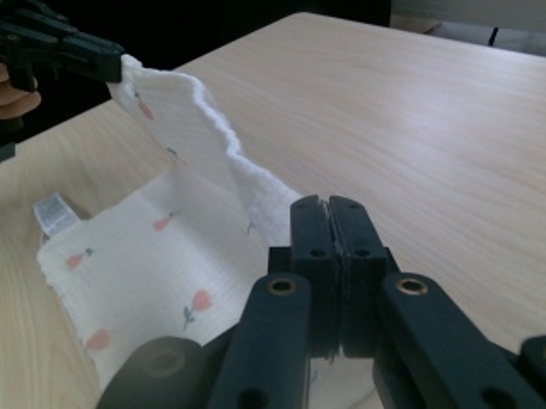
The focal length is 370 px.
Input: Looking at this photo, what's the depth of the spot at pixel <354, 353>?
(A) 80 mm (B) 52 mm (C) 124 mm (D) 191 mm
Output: A
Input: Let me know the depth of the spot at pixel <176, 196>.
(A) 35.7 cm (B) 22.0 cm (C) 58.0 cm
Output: A
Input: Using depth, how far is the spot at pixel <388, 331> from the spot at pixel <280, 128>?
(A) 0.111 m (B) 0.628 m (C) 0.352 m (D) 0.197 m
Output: C
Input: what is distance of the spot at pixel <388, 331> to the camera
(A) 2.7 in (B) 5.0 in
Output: A
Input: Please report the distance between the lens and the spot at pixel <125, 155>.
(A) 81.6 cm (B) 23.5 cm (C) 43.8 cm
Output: C
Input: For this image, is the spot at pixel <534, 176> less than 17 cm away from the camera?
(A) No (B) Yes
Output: A
